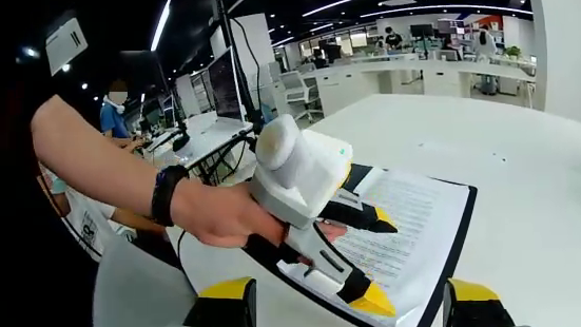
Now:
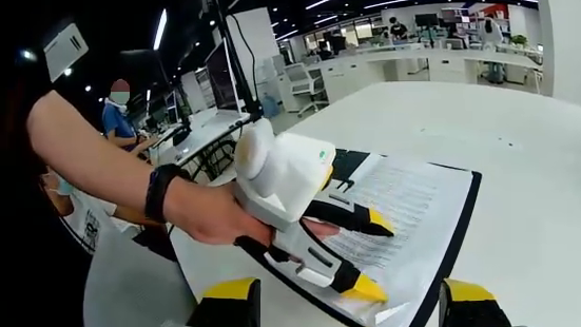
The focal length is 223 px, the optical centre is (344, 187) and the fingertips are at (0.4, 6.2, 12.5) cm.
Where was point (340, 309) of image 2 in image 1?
[349, 310]
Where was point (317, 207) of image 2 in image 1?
[330, 207]
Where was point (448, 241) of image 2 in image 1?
[448, 249]
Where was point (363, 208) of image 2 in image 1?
[370, 207]
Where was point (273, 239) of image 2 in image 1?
[285, 238]
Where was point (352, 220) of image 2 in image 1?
[360, 219]
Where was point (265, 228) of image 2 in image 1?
[279, 225]
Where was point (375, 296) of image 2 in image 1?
[385, 309]
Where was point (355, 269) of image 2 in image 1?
[366, 278]
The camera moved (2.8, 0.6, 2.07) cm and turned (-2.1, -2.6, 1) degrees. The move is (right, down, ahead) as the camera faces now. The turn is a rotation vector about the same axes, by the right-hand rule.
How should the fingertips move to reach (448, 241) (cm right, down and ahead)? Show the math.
In image 1: (448, 249)
Lens distortion: too large to triangulate
Depth ~ 25.7 cm
Right of the camera ~ 13.2 cm
Down from the camera ~ 6.8 cm
Offset = (right, down, depth) - fingertips = (13.2, 6.8, 25.7) - (0.4, 6.2, 12.5) = (12.8, 0.6, 13.2) cm
Between the fingers? no
